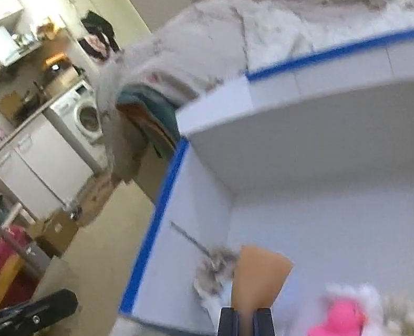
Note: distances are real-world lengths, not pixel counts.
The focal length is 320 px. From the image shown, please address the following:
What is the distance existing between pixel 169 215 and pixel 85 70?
328.7 cm

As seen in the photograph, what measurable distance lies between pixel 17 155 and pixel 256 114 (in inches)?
102.70

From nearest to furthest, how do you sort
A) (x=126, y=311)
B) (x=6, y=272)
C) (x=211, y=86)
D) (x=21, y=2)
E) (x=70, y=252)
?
(x=126, y=311) → (x=211, y=86) → (x=6, y=272) → (x=70, y=252) → (x=21, y=2)

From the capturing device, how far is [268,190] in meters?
0.431

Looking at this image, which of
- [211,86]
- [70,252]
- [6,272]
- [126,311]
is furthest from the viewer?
[70,252]

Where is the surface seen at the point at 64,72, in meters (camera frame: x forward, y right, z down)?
(3.027, -1.463, -1.038)

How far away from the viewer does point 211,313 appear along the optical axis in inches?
11.80

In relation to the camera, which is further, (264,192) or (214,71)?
(214,71)

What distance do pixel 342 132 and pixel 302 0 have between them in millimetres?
1304

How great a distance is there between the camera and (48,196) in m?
2.532

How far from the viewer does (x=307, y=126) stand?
33.3cm

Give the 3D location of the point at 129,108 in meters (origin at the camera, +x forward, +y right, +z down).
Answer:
(0.691, -0.171, -0.135)

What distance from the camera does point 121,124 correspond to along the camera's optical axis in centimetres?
78.1

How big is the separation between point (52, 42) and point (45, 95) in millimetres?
582

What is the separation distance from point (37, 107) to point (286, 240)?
321.4 cm

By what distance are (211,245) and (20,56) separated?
10.861ft

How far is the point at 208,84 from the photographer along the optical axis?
0.749 meters

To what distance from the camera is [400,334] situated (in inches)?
7.73

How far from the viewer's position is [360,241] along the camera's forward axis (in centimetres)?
30.1

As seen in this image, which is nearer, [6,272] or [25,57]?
[6,272]

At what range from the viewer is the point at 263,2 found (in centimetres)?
113.5

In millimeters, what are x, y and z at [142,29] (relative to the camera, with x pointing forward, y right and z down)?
(3855, -849, -1807)

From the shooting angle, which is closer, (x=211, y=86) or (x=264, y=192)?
(x=264, y=192)
